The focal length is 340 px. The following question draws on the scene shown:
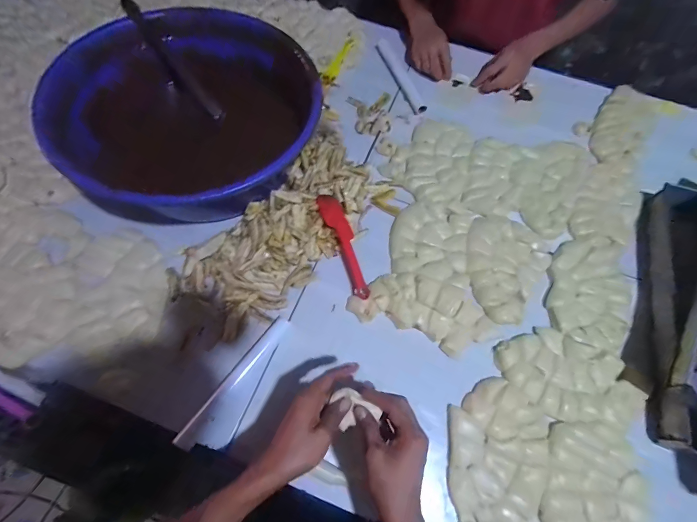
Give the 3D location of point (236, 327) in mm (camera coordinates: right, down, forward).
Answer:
(-174, 103, 529)

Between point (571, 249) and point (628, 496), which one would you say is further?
point (571, 249)

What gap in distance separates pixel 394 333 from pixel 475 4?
0.81 meters

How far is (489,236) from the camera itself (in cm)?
61.5

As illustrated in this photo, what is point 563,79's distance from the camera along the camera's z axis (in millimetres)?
823

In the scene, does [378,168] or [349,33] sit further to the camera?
[349,33]

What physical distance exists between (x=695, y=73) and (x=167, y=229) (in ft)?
4.99

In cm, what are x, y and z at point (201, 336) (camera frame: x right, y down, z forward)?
(-22.6, 11.6, 52.2)

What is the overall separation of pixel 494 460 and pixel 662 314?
0.38m

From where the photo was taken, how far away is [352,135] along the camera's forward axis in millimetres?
710

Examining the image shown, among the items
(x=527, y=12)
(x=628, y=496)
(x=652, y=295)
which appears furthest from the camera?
(x=527, y=12)

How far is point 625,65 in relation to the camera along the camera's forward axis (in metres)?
1.04

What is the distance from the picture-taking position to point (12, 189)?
603 millimetres

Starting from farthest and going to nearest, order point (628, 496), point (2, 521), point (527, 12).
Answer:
point (2, 521) > point (527, 12) > point (628, 496)

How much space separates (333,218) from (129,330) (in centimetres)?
36.1

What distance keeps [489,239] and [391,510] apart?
17.78 inches

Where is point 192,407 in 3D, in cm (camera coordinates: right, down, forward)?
(-22.2, 20.9, 48.1)

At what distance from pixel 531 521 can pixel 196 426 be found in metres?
0.46

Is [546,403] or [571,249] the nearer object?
[546,403]

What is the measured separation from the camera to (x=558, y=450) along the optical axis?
47.9cm

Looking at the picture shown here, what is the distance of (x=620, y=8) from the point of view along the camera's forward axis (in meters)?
0.95

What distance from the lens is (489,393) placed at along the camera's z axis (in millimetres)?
502

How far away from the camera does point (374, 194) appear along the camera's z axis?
0.65 m
